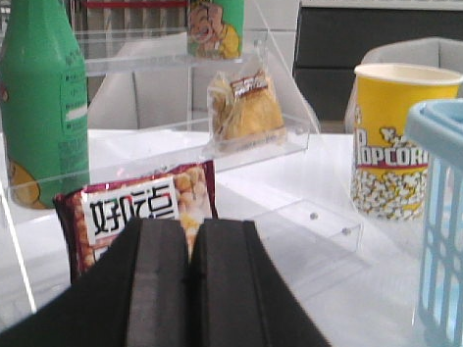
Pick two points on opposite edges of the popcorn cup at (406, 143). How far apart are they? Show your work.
Real span: about 19.4 cm
Edges: (404, 218), (409, 64)
Span in the image = sqrt((409 - 404)^2 + (218 - 64)^2) = 154 px
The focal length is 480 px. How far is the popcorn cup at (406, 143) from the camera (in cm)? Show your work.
Depth = focal length * real span / span in the image = 480 * 19.4 / 154 = 60.5 cm
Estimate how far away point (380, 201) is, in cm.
59.1
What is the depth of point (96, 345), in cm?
6.7
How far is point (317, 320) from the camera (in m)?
0.415
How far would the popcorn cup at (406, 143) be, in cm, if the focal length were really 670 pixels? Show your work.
Depth = focal length * real span / span in the image = 670 * 19.4 / 154 = 84.4 cm
